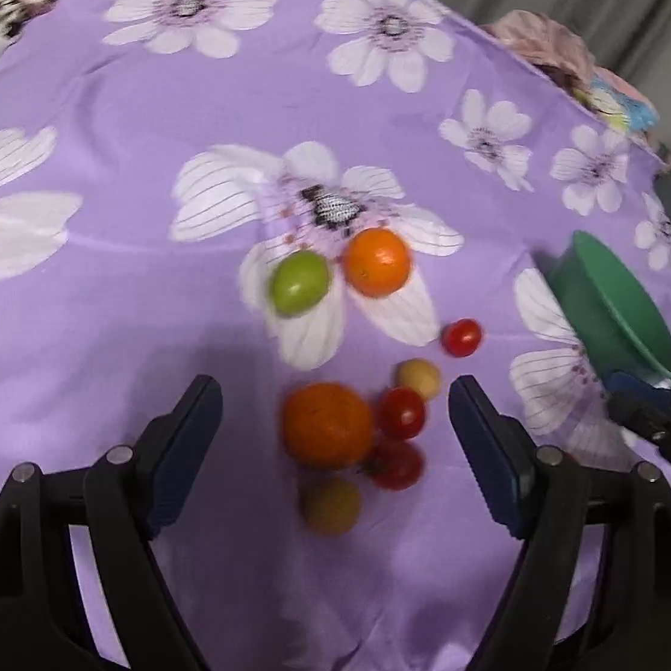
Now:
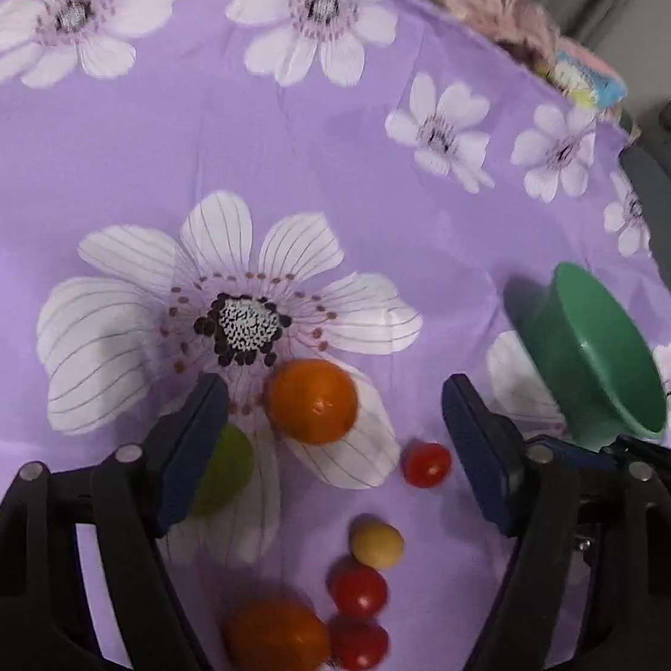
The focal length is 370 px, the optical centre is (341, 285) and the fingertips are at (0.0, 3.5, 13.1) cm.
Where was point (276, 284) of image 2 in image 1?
[354, 194]
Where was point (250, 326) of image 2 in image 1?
[337, 204]
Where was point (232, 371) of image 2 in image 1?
[320, 231]
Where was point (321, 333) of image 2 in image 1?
[387, 223]
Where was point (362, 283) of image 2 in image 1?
[418, 210]
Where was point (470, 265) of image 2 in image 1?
[507, 230]
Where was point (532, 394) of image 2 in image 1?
[552, 318]
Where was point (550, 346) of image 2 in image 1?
[571, 288]
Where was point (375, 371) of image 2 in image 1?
[423, 266]
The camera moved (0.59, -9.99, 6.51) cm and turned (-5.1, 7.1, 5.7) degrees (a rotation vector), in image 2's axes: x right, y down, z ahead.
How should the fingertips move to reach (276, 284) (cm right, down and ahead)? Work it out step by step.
Same point in image 1: (354, 194)
Lens distortion: small
With the camera's turn undone = (354, 194) rotated by (5.1, -7.1, -5.7) degrees = (297, 159)
Shift in y = 159 - 284 = -125 px
Pixels from centre = 159 - 285 = -126 px
Depth = (focal length × move down - pixels from centre × move ahead) / shift = (370 × (-9.99) - (-126) × 6.51) / (-125) = (-3696.3 - (-820.26)) / (-125) = -2876.04 / (-125) = 23.0 cm
Right of the camera = (x - centre x) × depth / focal length = (276 - 341) × 23.0 / 370 = -4.0 cm
Down from the camera = (y - centre y) × depth / focal length = (284 - 285) × 23.0 / 370 = -0.1 cm
From the fingertips = (right, down, depth) - fingertips = (-4.0, -0.1, 23.0) - (0.0, 3.5, 13.1) = (-4.0, -3.6, 9.9) cm
Between the fingers? no
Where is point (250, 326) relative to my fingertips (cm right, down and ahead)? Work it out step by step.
Same point in image 1: (337, 204)
Lens distortion: small
With the camera's turn undone = (337, 204) rotated by (5.1, -7.1, -5.7) degrees = (280, 171)
Shift in y = 171 - 326 = -155 px
Pixels from centre = 171 - 285 = -114 px
Depth = (focal length × move down - pixels from centre × move ahead) / shift = (370 × (-9.99) - (-114) × 6.51) / (-155) = (-3696.3 - (-742.14)) / (-155) = -2954.16 / (-155) = 19.1 cm
Right of the camera = (x - centre x) × depth / focal length = (250 - 341) × 19.1 / 370 = -4.7 cm
Down from the camera = (y - centre y) × depth / focal length = (326 - 285) × 19.1 / 370 = 2.1 cm
From the fingertips = (right, down, depth) - fingertips = (-4.7, 2.1, 19.1) - (0.0, 3.5, 13.1) = (-4.7, -1.4, 6.0) cm
Between the fingers? no
